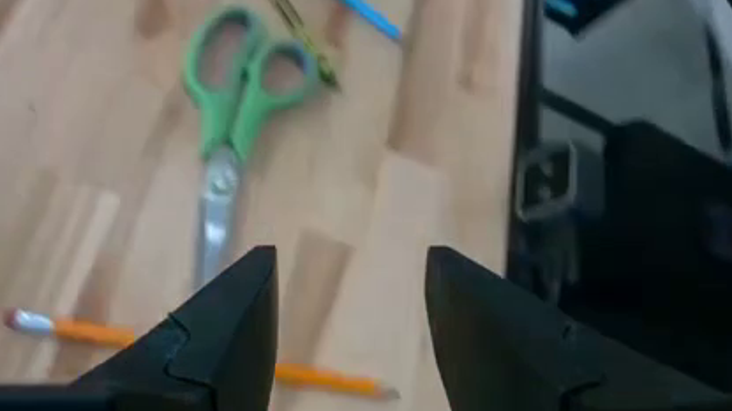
(1) The orange pencil @ x=27, y=321 won't move. To reach it, does the stiff green-handled scissors @ x=235, y=103 go up or down in the image?
Solution: Down
(2) To bring the stiff green-handled scissors @ x=235, y=103 to the orange pencil @ x=27, y=321, should the robot move it toward the left or the right side of the image?
Solution: Left
